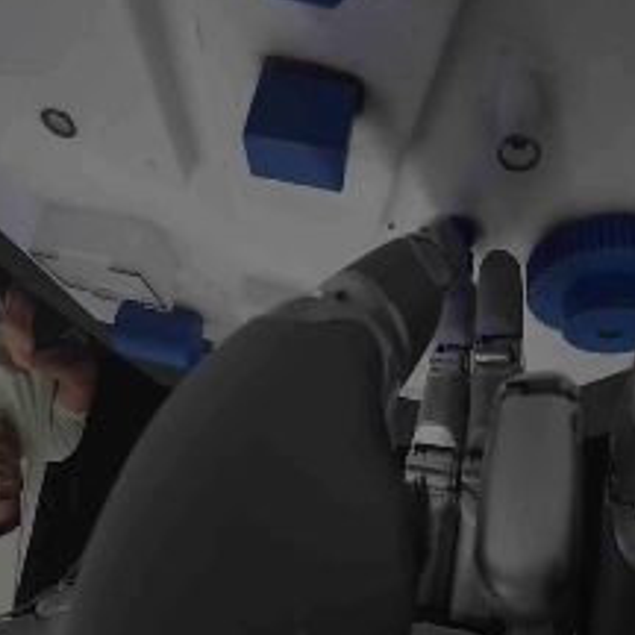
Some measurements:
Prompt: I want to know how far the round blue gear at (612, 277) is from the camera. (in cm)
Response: 10.3 centimetres.

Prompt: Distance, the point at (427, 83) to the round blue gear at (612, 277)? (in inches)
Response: 3.1 inches.

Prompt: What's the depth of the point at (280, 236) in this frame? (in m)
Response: 0.163 metres.

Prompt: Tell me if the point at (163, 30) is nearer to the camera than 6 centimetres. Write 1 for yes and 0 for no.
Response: 0

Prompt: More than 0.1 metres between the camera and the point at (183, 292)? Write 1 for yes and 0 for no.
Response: 1

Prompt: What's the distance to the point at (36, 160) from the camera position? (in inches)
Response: 5.7 inches.

